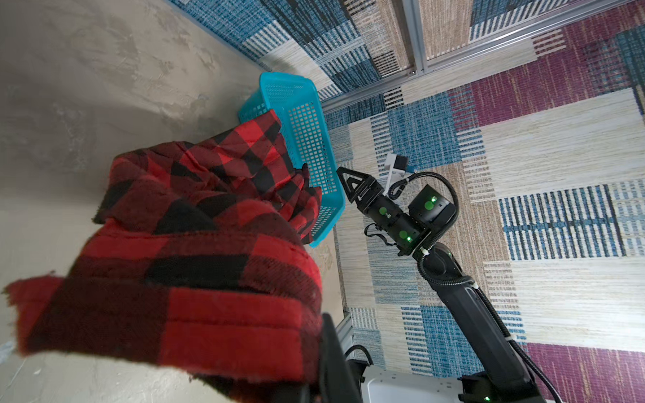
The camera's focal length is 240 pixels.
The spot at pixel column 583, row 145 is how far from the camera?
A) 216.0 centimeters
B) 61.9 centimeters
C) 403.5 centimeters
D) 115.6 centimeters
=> B) 61.9 centimeters
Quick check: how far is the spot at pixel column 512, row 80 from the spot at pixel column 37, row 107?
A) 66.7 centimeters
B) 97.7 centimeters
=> B) 97.7 centimeters
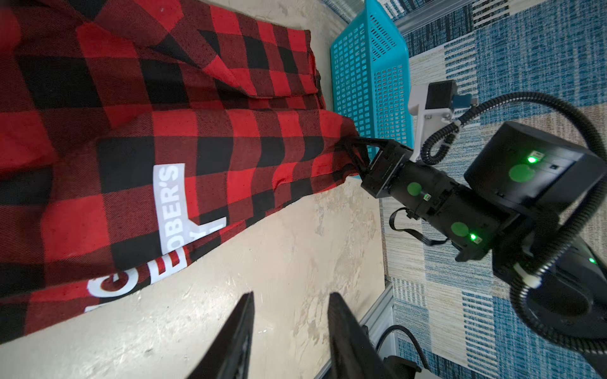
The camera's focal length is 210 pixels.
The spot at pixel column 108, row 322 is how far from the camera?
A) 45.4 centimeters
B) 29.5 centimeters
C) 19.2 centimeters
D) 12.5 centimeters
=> C) 19.2 centimeters
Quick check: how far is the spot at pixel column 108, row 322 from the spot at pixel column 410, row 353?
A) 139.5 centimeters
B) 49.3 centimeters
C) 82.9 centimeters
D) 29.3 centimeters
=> C) 82.9 centimeters
